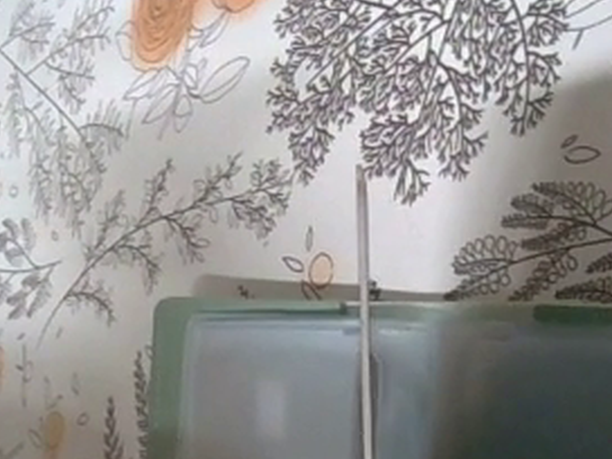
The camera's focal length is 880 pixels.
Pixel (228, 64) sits 222 mm from the camera.
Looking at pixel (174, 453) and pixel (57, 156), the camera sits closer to pixel (174, 453).
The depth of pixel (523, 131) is 143 mm.
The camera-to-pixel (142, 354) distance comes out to 228 mm.
